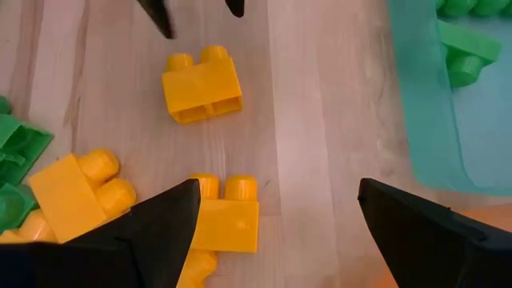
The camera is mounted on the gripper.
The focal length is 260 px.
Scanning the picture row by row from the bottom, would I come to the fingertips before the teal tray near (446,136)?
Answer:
yes
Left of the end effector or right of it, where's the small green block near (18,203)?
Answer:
left
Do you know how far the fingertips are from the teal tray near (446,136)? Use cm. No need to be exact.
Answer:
approx. 15cm
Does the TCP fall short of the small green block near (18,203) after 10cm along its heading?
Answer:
no
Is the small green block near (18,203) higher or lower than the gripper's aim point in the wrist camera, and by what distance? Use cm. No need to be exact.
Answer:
6cm down
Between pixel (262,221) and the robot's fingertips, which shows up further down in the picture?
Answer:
pixel (262,221)
